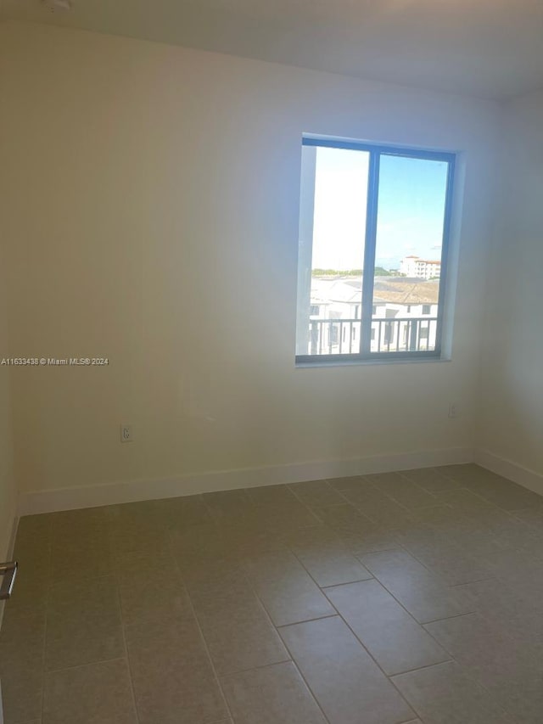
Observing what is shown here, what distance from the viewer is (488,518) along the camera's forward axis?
3248 millimetres

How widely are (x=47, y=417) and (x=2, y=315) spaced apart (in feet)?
2.16

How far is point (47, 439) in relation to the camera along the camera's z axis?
3131 mm

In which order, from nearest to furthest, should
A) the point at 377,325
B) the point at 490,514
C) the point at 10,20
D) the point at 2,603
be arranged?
the point at 2,603
the point at 10,20
the point at 490,514
the point at 377,325

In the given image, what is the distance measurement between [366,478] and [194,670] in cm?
212

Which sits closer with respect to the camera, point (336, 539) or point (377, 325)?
point (336, 539)

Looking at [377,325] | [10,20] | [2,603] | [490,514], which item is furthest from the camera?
[377,325]

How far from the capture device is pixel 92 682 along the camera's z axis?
1885 millimetres

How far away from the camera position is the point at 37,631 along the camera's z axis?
7.01 feet

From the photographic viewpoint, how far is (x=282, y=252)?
11.3 feet

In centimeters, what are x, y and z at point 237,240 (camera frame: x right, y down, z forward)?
(-21, -75, 334)

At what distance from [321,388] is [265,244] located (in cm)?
104

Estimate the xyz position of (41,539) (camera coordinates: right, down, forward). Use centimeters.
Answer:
(-121, 93, 285)

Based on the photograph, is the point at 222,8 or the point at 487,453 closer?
the point at 222,8

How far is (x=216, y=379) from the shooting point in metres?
3.43

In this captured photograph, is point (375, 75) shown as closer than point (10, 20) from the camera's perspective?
No

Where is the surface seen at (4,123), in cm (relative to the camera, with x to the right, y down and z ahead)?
(-139, -124, 282)

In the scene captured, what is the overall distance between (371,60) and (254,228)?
1159 mm

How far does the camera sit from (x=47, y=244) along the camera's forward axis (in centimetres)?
297

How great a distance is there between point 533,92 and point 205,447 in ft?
10.4

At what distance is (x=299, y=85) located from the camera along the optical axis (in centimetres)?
331

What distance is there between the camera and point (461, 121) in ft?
12.4

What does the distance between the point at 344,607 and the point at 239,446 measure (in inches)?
55.8
